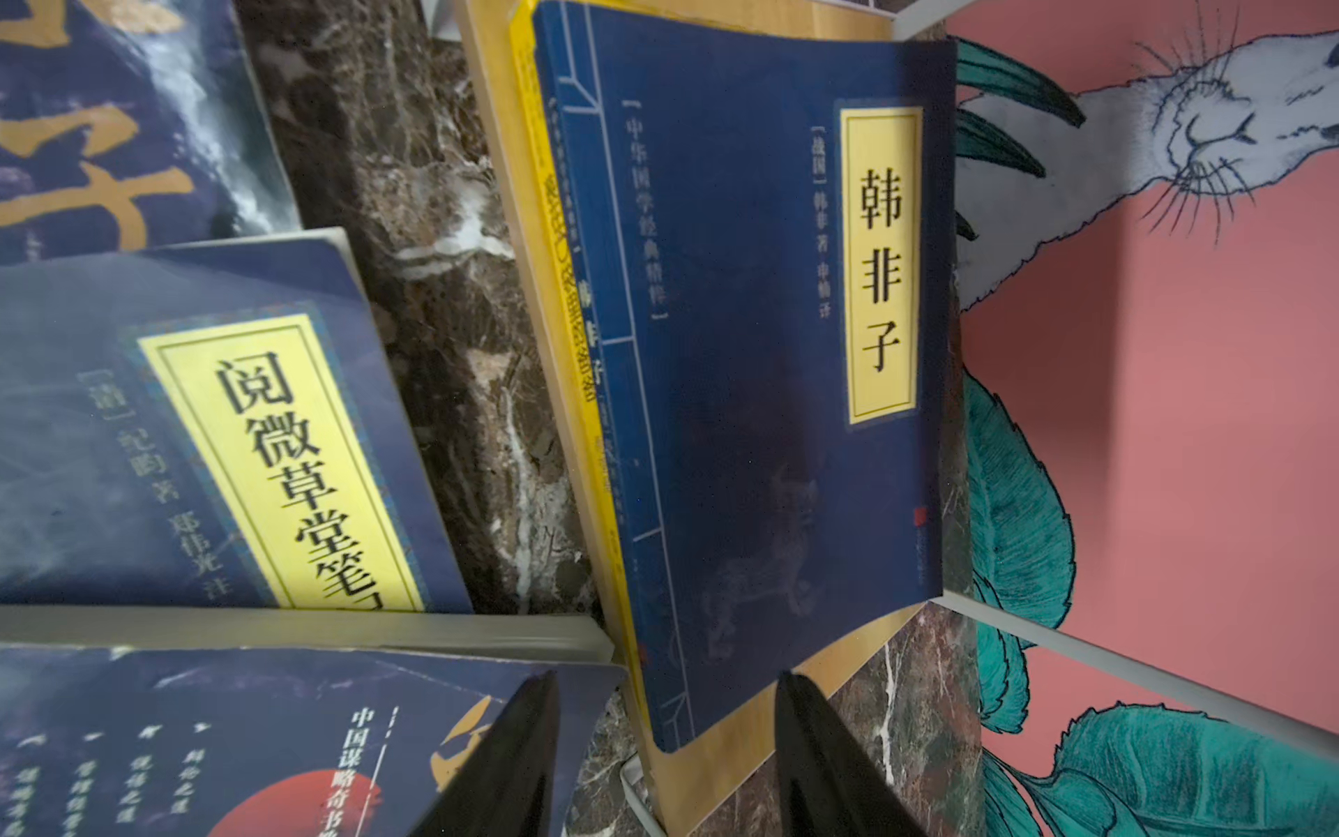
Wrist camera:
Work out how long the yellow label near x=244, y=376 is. About 73 millimeters
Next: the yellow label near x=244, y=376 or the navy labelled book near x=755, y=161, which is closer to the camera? The yellow label
